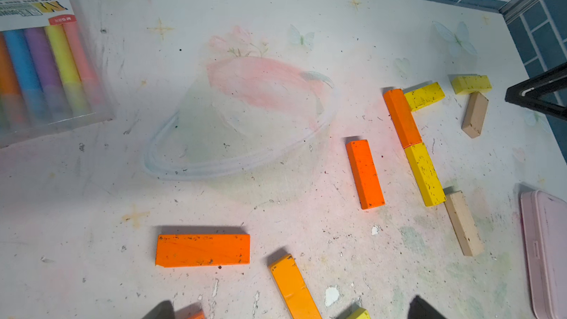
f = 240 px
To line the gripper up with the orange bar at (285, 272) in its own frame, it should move 0.006 m left and 0.125 m down.
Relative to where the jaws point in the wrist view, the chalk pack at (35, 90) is 0.046 m up.
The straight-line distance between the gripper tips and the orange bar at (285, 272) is 0.174 m.
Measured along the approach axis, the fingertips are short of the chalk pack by 0.174 m.
